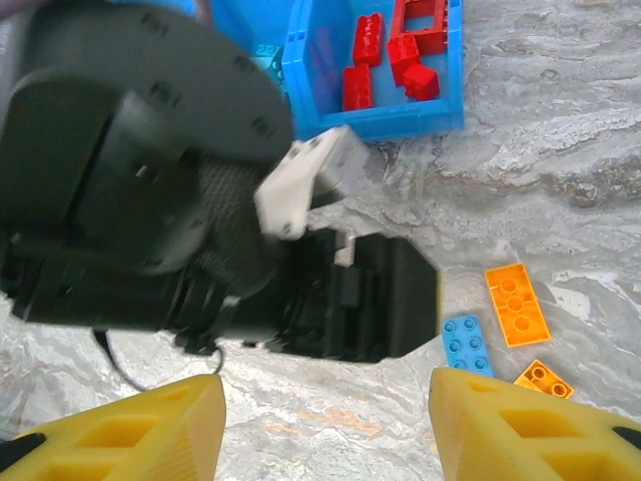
Q: How far away along the pointing direction is the orange lego at <522, 321> from the gripper fingertips?
A: Roughly 7.1 inches
Q: quick check: the orange lego at <522, 321> left or right of the tool tip
A: Right
Q: How much approach distance remains between the fingertips and the blue lego at <466, 351>?
A: Roughly 7.0 inches
Q: Am I to the right of the blue lego at <466, 351>, meaning I should slide left? Write 1 for yes and 0 for no.
A: 0
